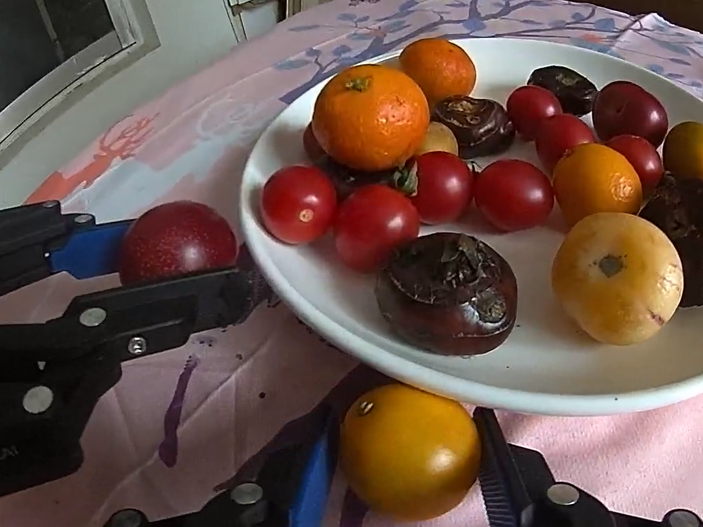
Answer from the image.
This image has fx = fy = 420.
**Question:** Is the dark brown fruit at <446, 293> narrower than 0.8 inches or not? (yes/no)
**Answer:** no

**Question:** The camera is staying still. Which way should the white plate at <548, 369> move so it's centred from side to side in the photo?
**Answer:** left

